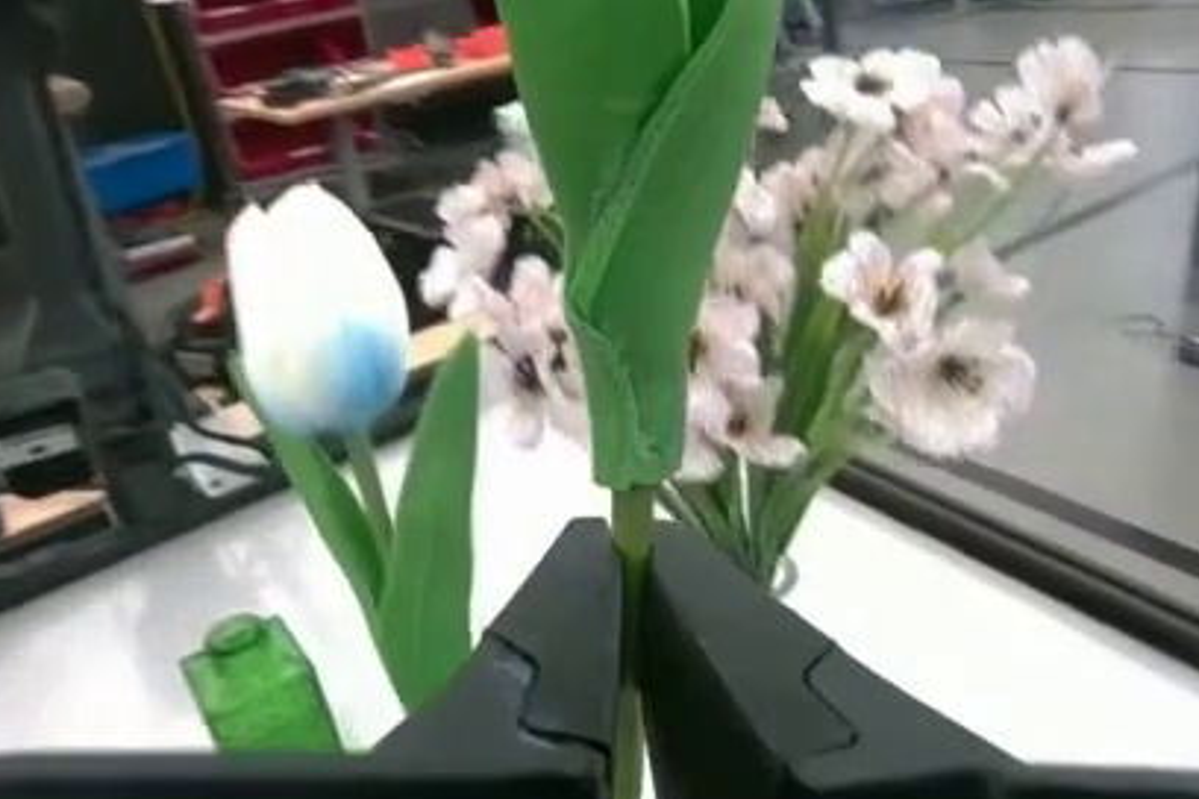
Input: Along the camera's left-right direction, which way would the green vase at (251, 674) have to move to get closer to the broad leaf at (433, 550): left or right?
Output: right
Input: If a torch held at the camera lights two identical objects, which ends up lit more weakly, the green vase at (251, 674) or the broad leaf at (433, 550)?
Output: the green vase
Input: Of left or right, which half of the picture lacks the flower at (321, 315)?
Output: right
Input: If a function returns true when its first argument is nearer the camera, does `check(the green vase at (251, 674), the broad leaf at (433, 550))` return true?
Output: no
